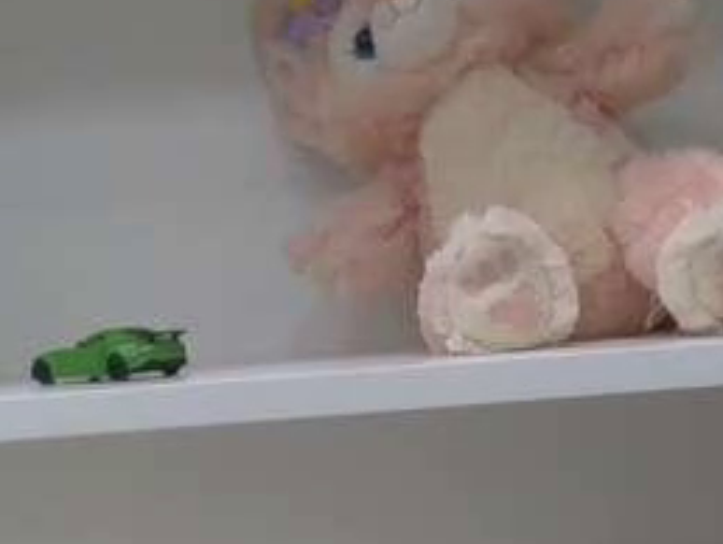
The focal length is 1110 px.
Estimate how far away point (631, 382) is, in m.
0.447
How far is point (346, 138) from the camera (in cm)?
61.1
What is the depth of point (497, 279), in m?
0.490
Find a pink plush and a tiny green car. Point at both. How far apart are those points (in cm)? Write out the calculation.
Pink plush: at (508, 152), depth ≈ 56.0 cm
Tiny green car: at (110, 354), depth ≈ 51.2 cm
Difference across the image ≈ 21.6 cm
Depth difference = 56.0 − 51.2 = 4.8 cm
Straight-line distance = √(difference across the image² + depth difference²) = √(21.6² + 4.8²) = 22.1 cm
